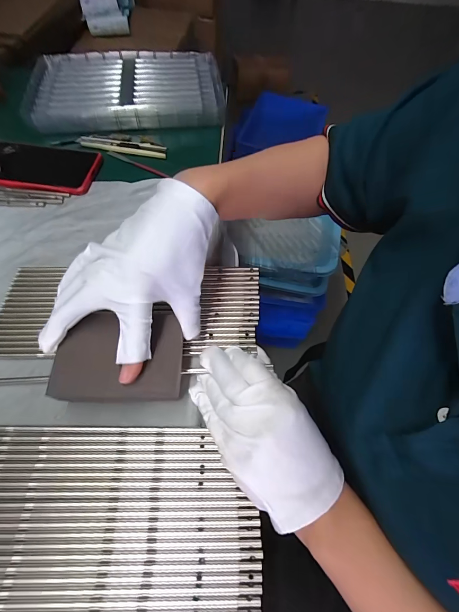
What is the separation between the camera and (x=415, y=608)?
0.594 feet

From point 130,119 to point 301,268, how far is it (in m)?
0.421

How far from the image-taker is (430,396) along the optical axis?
185 mm

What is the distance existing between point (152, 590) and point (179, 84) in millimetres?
598

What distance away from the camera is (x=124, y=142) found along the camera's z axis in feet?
1.382

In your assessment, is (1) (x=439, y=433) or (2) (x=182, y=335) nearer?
(1) (x=439, y=433)

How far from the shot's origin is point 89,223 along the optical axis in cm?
34.9

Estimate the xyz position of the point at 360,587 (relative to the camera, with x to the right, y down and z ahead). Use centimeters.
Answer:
(8.3, 17.9, 19.1)

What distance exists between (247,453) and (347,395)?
91mm

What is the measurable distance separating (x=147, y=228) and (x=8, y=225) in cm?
23.0

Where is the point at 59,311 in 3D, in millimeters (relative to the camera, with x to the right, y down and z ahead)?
(-134, 4, 236)

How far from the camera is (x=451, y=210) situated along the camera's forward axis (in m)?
0.179

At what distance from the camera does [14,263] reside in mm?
319

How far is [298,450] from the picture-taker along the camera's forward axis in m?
0.204

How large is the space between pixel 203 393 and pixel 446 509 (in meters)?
0.174

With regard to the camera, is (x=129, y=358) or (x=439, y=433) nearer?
(x=439, y=433)

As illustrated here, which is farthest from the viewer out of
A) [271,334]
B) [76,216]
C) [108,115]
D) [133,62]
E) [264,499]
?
[271,334]

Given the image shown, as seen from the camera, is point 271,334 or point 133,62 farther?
point 271,334

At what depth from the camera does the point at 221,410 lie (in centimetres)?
23.2

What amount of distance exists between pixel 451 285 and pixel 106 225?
1.100 feet

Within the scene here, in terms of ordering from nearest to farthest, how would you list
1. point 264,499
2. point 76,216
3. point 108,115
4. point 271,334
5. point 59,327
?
point 264,499
point 59,327
point 76,216
point 108,115
point 271,334

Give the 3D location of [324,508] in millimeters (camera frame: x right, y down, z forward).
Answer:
(64, 137, 203)

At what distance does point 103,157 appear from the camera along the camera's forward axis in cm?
40.7
